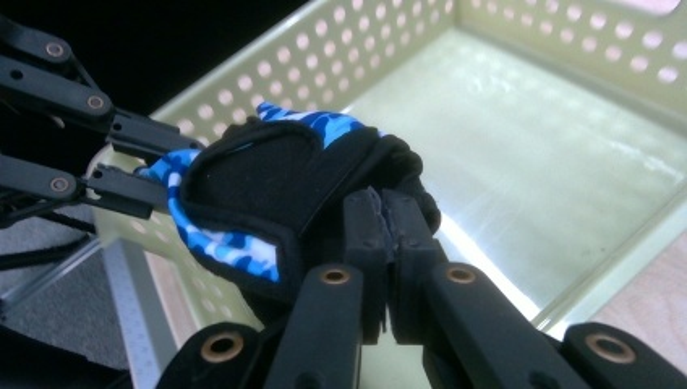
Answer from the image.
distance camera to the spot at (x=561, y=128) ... 21.6 cm.
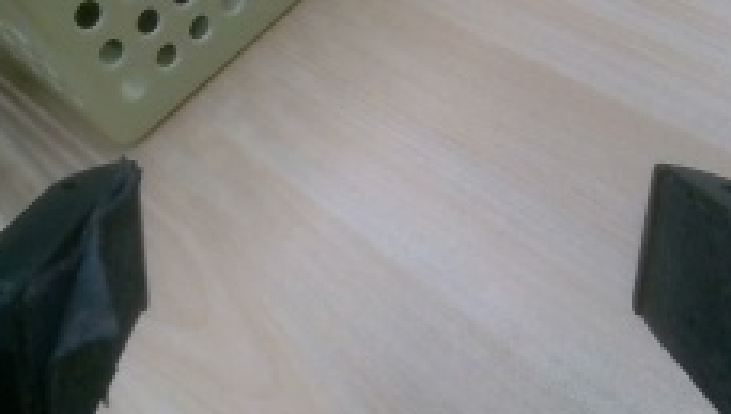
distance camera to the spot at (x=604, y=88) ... 21.1 cm.
